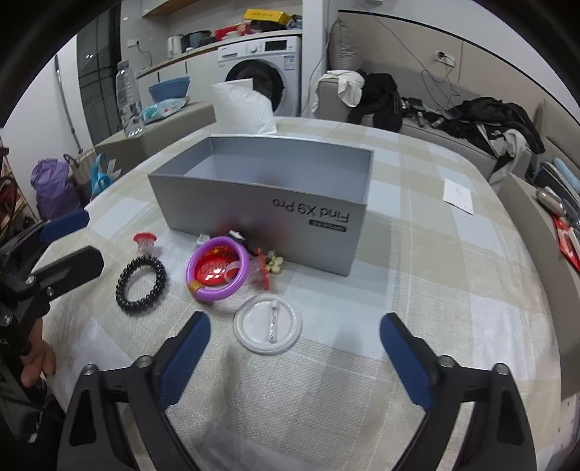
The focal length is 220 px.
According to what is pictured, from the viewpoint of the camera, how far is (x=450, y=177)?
300mm

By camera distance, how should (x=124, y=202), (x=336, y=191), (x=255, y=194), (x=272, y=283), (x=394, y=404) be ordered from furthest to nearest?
(x=124, y=202) → (x=336, y=191) → (x=272, y=283) → (x=255, y=194) → (x=394, y=404)

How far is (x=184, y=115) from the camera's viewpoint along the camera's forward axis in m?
0.466

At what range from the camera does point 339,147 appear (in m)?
0.187

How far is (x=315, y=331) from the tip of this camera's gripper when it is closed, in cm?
1.8

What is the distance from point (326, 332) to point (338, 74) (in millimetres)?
1312

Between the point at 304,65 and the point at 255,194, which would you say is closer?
the point at 255,194

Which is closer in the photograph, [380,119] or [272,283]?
[272,283]

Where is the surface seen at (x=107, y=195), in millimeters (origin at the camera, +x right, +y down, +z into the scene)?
(-318, -95, 267)

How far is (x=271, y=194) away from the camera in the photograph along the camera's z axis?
133 millimetres

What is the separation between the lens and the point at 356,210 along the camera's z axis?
4.77 inches

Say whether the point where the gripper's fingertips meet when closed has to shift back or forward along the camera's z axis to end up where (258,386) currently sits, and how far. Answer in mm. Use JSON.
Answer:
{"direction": "back", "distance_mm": 21}

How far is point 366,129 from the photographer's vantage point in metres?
0.451

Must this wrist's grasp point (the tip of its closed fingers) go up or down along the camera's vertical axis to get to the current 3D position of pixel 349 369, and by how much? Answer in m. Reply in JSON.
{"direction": "down", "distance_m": 0.032}

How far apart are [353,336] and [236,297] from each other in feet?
0.274

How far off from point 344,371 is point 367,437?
0.145 ft

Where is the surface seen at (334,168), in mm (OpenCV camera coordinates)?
(36, -80, 204)

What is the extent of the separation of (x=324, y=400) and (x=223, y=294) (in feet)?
0.285

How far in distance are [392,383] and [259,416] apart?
0.257ft

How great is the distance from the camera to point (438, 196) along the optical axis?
0.252 metres

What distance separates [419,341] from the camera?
76mm

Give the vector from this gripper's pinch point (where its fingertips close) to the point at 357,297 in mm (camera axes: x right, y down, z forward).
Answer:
(41, -4, 21)

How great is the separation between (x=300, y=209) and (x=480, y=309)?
16.8 centimetres

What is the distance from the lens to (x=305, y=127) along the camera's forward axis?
439 mm

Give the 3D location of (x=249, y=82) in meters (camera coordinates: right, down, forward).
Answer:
(-0.102, -0.371, 0.378)

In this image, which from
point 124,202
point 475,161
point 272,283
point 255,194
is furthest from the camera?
point 475,161

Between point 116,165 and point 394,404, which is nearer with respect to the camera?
point 394,404
